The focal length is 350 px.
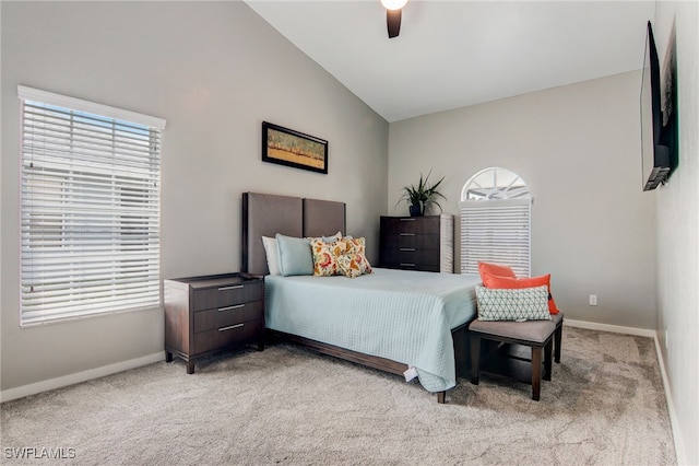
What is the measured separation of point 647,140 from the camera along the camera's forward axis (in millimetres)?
2152

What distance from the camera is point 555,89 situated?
4367 mm

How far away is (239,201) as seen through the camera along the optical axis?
3.66 metres

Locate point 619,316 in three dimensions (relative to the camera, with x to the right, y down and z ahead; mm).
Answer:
(3069, 949, 3979)

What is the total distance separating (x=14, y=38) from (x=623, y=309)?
589 cm

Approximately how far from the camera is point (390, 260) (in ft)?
17.2

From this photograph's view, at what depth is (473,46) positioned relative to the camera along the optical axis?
3756 millimetres

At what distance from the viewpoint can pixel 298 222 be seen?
13.6ft

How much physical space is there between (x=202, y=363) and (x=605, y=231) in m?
4.48

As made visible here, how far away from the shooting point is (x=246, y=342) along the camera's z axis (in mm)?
3076

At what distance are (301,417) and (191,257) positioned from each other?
1854 millimetres

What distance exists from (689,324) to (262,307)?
2.86m

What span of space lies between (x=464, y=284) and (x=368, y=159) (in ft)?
10.1

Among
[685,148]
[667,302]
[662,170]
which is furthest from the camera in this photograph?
[667,302]

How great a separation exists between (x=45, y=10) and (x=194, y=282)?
2124 mm

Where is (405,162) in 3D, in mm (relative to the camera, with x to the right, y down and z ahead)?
(913, -1144, 5691)

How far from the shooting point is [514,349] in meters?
3.07

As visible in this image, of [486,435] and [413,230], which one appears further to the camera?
[413,230]

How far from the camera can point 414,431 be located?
6.37ft

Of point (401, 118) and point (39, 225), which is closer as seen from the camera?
point (39, 225)

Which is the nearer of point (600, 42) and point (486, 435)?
point (486, 435)

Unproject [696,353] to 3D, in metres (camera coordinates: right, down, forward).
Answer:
(1.27, 0.44, 1.29)

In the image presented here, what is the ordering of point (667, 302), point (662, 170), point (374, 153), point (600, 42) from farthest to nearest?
point (374, 153), point (600, 42), point (667, 302), point (662, 170)
